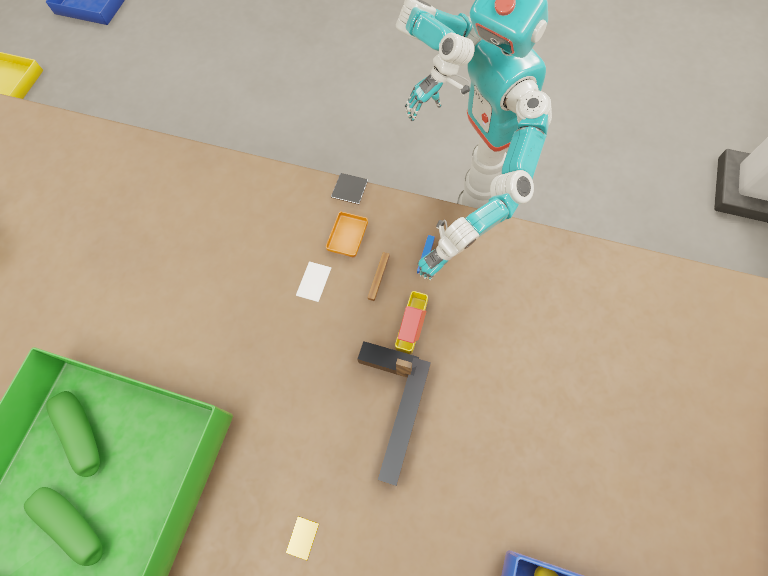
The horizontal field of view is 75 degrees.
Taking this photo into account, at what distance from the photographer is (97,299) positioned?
5.115 feet

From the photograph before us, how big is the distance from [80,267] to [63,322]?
0.609 ft

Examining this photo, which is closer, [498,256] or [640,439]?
[640,439]

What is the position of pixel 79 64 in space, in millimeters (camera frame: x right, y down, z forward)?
(-1863, -1367, 3057)

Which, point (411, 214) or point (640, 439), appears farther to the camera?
point (411, 214)

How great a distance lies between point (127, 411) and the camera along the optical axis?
1.42 meters

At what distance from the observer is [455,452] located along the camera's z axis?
53.03 inches

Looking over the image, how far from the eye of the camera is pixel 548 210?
100.23 inches

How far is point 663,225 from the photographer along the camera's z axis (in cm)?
248.8

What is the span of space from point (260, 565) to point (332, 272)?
0.82m

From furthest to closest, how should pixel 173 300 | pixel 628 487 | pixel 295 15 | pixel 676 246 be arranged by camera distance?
pixel 295 15 → pixel 676 246 → pixel 173 300 → pixel 628 487

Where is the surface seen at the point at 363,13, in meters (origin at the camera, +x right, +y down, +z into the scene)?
(-0.128, -1.716, 3.124)

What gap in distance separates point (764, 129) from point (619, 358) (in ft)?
7.00

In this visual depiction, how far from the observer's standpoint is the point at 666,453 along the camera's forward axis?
1.32 m

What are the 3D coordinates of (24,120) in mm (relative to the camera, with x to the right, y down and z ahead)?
(-1326, -618, 1843)

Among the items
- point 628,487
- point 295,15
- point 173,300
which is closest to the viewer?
point 628,487

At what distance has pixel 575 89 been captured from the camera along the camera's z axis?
111.50 inches

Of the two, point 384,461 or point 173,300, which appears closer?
point 384,461

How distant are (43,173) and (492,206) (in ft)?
5.15

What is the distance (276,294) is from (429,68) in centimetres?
200.2

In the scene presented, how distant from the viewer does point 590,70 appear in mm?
2880

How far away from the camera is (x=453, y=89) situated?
2867mm

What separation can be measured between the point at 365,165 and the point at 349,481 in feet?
5.91
